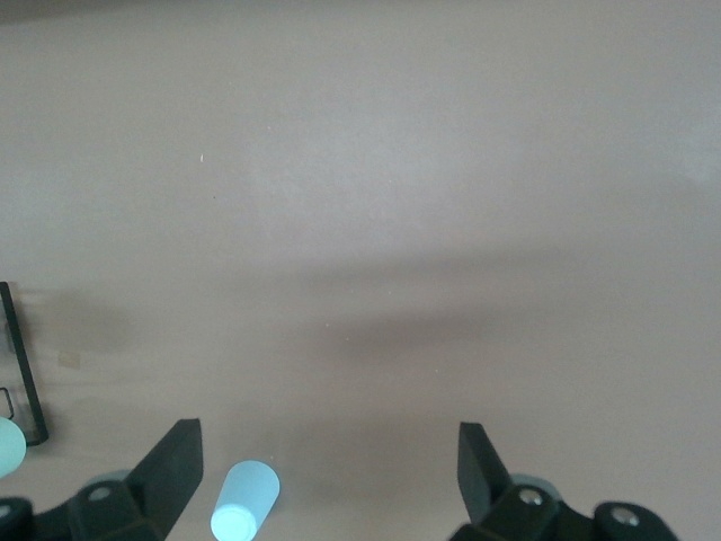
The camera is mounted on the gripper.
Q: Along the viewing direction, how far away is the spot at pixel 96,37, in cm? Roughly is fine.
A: Approximately 52cm
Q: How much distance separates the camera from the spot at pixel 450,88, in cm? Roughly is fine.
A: Approximately 52cm
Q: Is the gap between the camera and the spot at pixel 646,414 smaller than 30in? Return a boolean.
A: True
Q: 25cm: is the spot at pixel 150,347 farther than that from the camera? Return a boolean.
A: True
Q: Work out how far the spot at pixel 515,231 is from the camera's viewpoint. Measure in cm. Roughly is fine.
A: Approximately 54cm
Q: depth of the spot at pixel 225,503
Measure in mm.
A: Approximately 524mm
